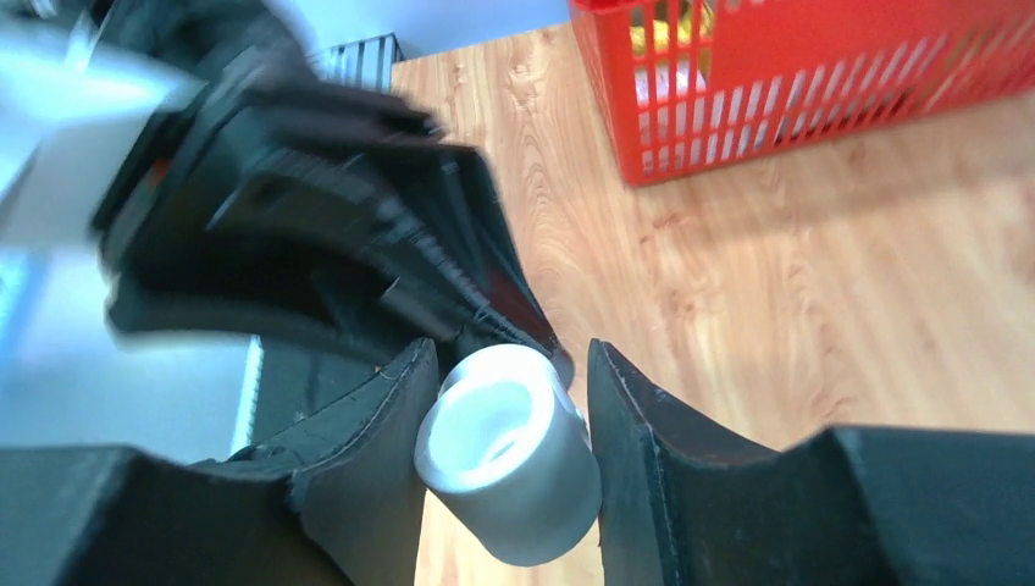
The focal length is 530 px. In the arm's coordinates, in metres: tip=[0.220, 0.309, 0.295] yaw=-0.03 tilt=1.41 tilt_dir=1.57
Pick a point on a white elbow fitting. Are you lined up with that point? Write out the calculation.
White elbow fitting: pixel (497, 402)
Where the gripper would land if lowered straight down: (565, 502)
Gap right in the picture ≈ 0.010 m (measured parallel to the ground, though from here the point appears left of the landing spot)
Gap up in the picture ≈ -0.029 m (measured parallel to the ground, though from here the point appears above the landing spot)
Picture right, in the arm's axes = (cos(yaw), sin(yaw)) = (cos(-0.03), sin(-0.03)) = (1.000, -0.030)
Picture up, in the arm's axes = (-sin(yaw), cos(yaw)) = (0.030, 1.000)
Move = gap right × picture right + gap up × picture up = 0.010 × (1.000, -0.030) + (-0.029) × (0.030, 1.000) = (0.009, -0.029) m
Target = tip + move = (0.220, 0.309) + (0.009, -0.029) = (0.229, 0.280) m
Length of the move = √(0.009² + (-0.029)²) = 0.030 m
Lined up (within 0.02 m)? 0.030 ≥ 0.02, so no
